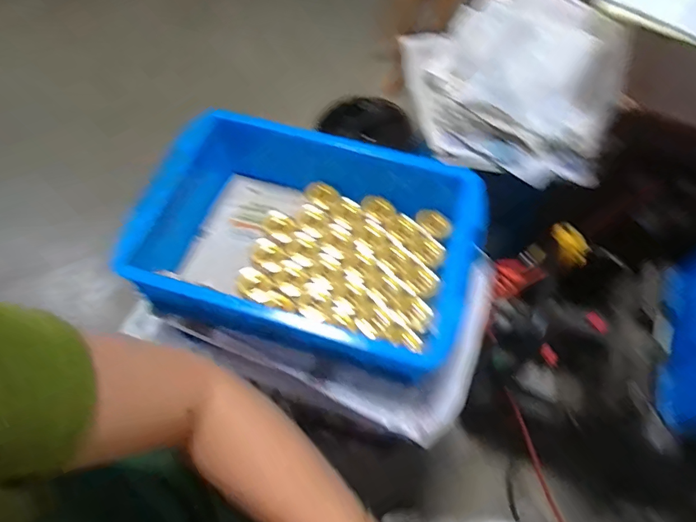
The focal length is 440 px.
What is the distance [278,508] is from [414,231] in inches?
13.42

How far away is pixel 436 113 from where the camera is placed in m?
0.788

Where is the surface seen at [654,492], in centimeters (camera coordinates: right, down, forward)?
(64.8, 48.8, 92.3)

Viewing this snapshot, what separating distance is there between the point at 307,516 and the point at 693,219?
730 mm

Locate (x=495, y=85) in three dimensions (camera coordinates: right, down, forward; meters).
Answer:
(0.275, -0.328, 0.816)

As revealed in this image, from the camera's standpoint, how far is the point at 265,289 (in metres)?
0.512

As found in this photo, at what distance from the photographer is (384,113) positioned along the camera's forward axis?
1.240 meters

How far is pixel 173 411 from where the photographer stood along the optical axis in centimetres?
27.9

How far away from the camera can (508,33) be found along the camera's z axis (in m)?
0.900

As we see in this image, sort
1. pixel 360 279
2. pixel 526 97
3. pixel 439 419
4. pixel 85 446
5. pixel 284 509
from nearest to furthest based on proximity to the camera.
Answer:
1. pixel 85 446
2. pixel 284 509
3. pixel 439 419
4. pixel 360 279
5. pixel 526 97

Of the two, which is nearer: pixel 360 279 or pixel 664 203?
pixel 360 279

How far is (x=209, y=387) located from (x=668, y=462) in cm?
104.3

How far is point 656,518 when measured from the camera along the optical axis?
2.983 ft

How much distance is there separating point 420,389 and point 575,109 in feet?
2.185

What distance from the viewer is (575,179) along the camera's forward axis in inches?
29.44

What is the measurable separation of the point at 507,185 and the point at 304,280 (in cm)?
45.8

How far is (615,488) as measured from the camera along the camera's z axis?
38.05 inches

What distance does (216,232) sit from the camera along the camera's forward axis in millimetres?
578

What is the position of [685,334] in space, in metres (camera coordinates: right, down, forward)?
(0.478, 0.104, 0.620)

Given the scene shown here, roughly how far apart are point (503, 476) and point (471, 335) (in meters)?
0.651

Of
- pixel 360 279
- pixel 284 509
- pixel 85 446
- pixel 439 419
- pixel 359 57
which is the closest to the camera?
pixel 85 446

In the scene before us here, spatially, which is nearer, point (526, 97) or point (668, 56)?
point (668, 56)

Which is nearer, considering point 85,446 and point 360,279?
point 85,446
